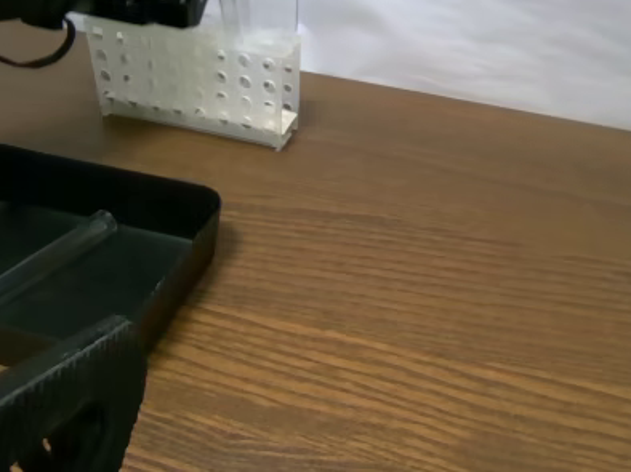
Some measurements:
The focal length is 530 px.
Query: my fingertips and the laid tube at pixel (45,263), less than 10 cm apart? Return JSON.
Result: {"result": false}
